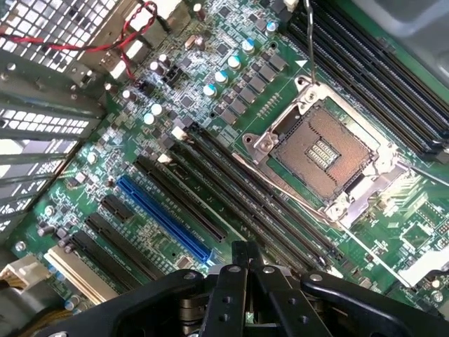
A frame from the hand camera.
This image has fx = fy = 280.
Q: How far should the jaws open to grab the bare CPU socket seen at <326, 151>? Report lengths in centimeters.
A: 5.8 centimeters.
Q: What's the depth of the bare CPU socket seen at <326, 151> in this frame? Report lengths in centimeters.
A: 20.1 centimeters.
